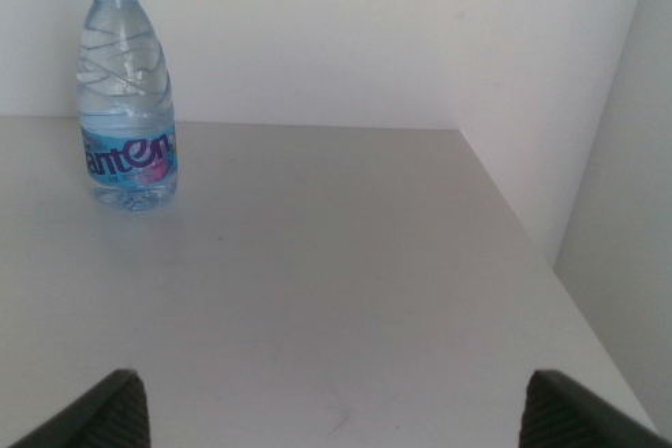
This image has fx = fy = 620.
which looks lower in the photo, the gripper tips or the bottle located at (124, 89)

the gripper tips

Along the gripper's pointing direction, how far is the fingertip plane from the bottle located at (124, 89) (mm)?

336 mm

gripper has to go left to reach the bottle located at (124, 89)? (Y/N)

Y

